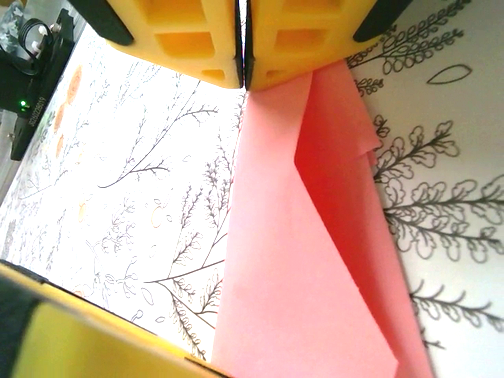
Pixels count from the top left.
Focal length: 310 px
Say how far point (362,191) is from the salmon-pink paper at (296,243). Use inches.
0.8 inches
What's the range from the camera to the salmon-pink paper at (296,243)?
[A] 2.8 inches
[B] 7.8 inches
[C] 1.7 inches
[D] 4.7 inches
A
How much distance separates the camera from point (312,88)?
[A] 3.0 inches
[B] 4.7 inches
A
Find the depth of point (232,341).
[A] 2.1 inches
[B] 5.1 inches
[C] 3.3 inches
C
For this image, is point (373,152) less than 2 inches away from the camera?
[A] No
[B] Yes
A
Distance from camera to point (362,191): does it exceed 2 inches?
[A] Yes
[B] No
A
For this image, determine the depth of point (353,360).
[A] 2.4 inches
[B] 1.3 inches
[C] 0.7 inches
A
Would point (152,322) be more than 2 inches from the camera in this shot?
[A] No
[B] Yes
B
